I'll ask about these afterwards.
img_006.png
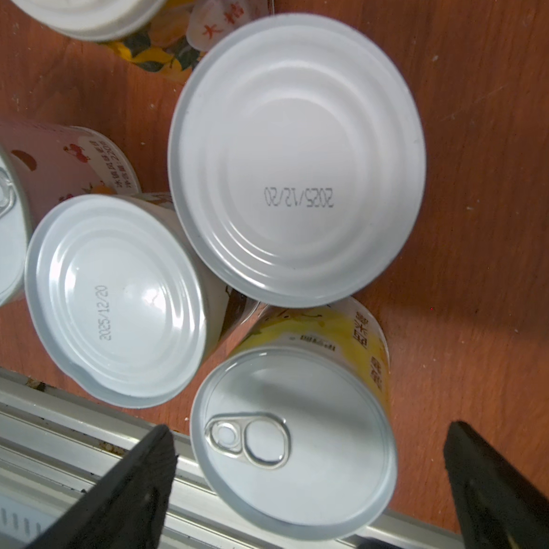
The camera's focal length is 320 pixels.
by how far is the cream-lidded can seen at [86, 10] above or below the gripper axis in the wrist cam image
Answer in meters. Should be 0.105 m up.
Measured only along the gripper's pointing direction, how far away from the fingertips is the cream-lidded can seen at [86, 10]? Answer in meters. 0.038 m more.
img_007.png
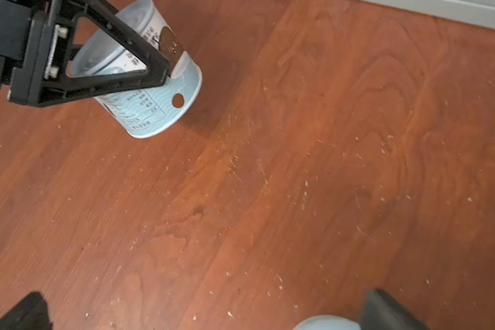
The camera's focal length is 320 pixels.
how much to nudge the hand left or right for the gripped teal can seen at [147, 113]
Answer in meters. Best guess: 0.037 m left.
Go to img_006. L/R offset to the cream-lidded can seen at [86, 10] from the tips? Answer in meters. I'd say 0.055 m left.
